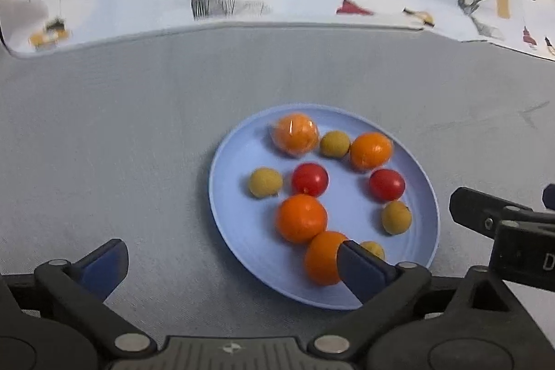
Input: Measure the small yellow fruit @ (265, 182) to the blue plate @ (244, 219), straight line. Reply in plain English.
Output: They're about 1.3 inches apart.
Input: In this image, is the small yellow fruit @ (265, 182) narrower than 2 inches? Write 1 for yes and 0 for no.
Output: 1
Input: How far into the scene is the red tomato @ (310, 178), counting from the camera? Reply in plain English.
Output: 10.5 inches, roughly.
